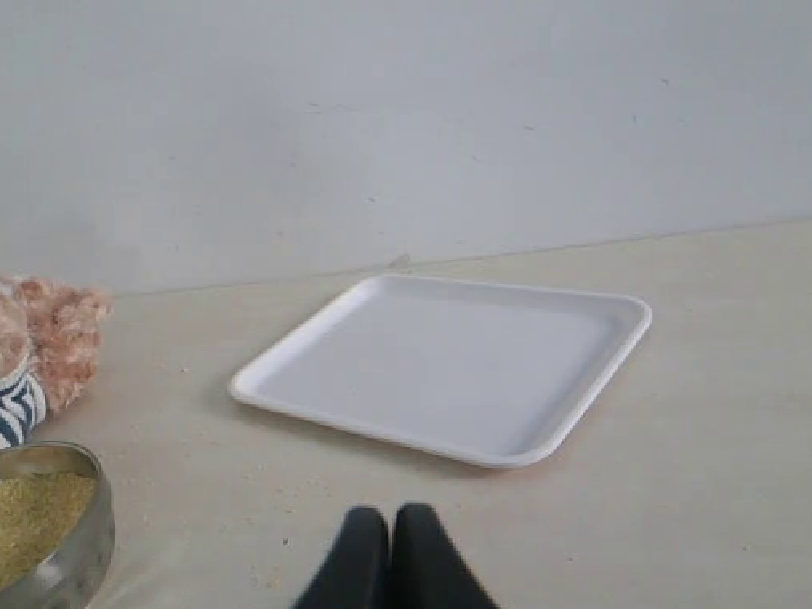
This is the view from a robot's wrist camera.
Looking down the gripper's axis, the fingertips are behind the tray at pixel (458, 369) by 0.40 m.
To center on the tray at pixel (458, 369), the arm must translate right.
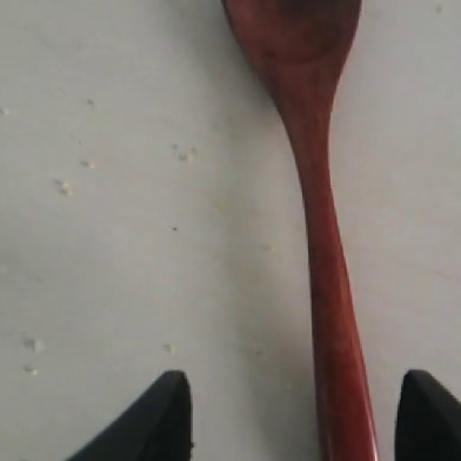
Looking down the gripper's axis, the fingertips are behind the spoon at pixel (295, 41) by 0.07 m.
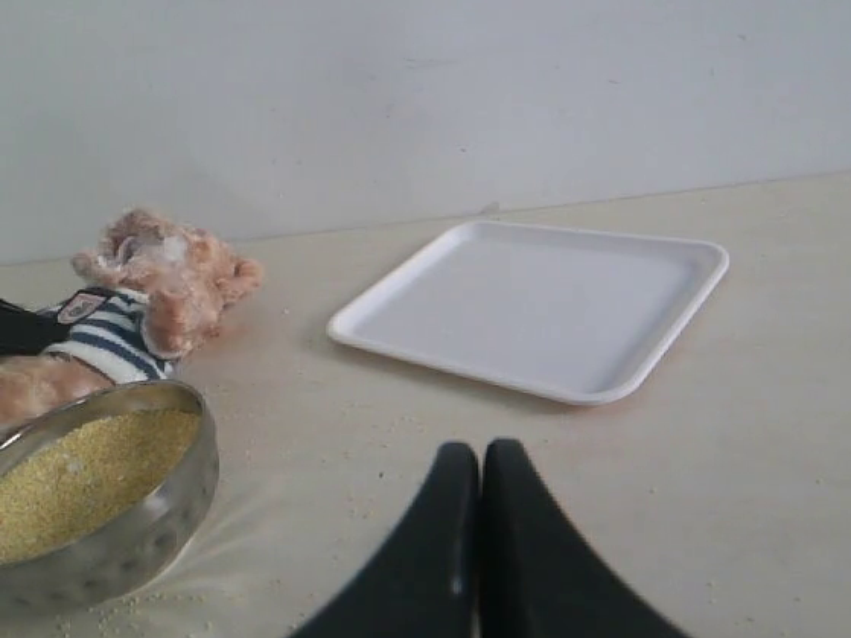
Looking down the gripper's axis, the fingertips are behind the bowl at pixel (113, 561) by 0.19 m.
